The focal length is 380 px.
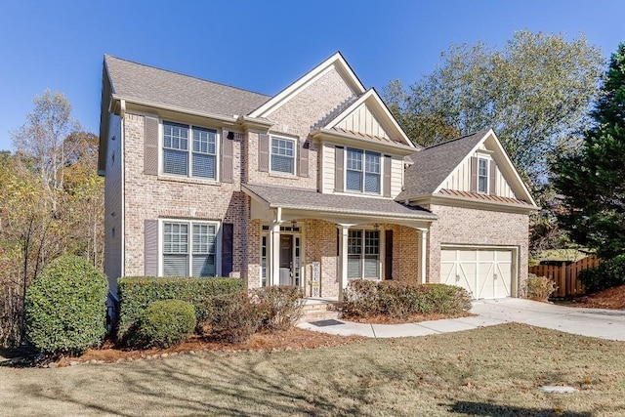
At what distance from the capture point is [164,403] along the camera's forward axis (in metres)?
5.24

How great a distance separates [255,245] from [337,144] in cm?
477

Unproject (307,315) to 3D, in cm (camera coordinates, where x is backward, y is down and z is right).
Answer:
(-1145, 322, -16)

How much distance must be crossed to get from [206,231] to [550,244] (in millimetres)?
23356

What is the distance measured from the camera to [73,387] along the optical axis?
19.8 feet

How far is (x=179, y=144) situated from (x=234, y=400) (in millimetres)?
8187

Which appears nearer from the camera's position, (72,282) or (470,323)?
(72,282)

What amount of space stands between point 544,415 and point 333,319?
7025 mm

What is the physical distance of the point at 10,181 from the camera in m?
16.7

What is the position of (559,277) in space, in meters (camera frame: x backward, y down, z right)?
(-18.86, 3.42, 12.17)

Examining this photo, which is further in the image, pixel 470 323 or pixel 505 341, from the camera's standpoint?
pixel 470 323

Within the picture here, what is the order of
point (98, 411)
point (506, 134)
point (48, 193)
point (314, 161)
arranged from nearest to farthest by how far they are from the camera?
point (98, 411) < point (314, 161) < point (48, 193) < point (506, 134)

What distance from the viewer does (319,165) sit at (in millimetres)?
13820

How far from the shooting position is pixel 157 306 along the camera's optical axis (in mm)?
8430

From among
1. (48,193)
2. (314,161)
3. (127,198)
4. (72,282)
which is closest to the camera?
(72,282)

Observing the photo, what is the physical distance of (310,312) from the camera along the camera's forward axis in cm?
1166

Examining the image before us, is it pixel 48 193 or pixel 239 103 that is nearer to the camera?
pixel 239 103

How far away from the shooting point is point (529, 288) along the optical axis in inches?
656

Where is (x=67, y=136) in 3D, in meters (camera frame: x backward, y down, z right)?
(-28.88, -5.46, -18.49)

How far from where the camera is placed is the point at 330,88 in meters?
14.6

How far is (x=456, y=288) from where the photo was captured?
41.3 ft

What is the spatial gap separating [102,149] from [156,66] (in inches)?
203

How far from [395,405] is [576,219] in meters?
18.9
